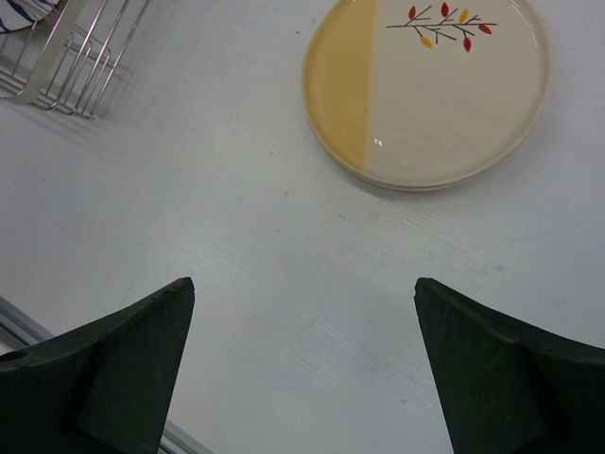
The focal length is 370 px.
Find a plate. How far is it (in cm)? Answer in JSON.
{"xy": [423, 90], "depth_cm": 32.3}
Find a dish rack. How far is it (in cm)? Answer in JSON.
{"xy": [41, 57], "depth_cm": 31.9}
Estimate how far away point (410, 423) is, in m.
0.337
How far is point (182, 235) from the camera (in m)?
0.400
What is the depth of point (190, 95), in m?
0.413
